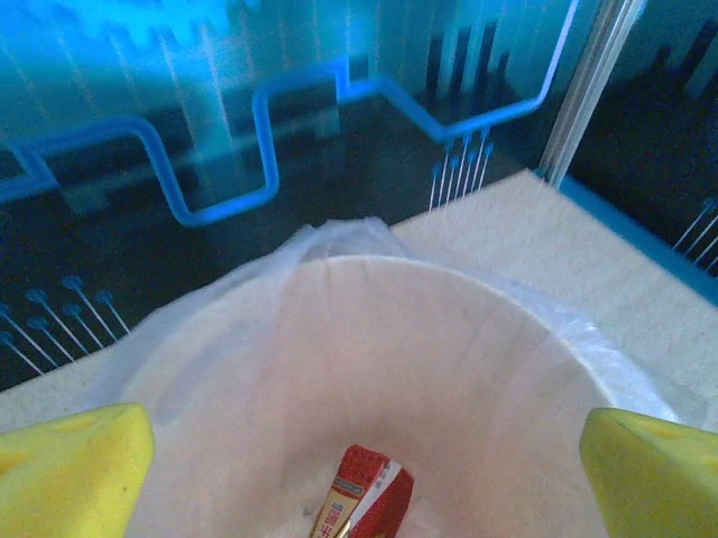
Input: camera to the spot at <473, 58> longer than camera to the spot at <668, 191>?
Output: nope
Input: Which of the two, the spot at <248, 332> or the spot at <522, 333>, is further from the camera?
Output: spot at <248, 332>
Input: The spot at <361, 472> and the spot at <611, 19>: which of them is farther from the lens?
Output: spot at <611, 19>
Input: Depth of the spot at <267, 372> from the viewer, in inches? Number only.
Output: 13.6
